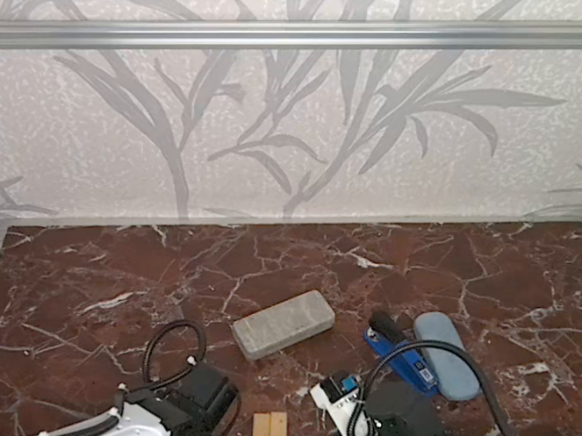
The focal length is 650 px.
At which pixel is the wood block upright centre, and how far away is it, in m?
(260, 430), 0.953 m
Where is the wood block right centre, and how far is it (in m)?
(277, 430), 0.956 m
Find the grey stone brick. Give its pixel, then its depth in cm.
(260, 334), 103.9 cm
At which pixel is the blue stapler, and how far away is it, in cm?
(412, 365), 99.3 cm
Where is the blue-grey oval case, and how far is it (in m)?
(459, 378), 0.997 m
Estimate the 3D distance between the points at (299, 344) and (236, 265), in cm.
21.1
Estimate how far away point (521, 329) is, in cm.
109.0
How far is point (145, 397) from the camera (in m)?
0.69
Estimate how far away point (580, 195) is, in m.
1.24
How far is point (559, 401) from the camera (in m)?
1.00
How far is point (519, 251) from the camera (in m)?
1.20
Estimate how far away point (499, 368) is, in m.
1.04
